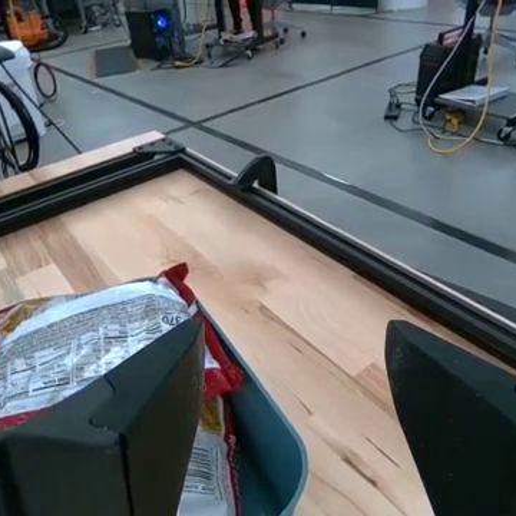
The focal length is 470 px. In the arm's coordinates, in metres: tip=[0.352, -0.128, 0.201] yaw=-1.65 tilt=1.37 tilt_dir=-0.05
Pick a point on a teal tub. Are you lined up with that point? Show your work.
Teal tub: at (254, 432)
Going straight down, the gripper lands: below the image
Error right in the image ≈ -0.030 m
Error up in the image ≈ 0.098 m
Image right, in the arm's axes = (cos(yaw), sin(yaw)) = (cos(-1.65), sin(-1.65)) = (-0.079, -0.997)
Image up, in the arm's axes = (-sin(yaw), cos(yaw)) = (0.997, -0.079)
Move = error right · image right + error up · image up = -0.030 · (-0.079, -0.997) + 0.098 · (0.997, -0.079) = (0.100, 0.022) m
New position = tip + move = (0.352, -0.128) + (0.100, 0.022) = (0.452, -0.106) m
Distance to move = √(0.100² + 0.022²) = 0.102 m
Lined up (within 0.02 m)? 0.102 ≥ 0.02, so no
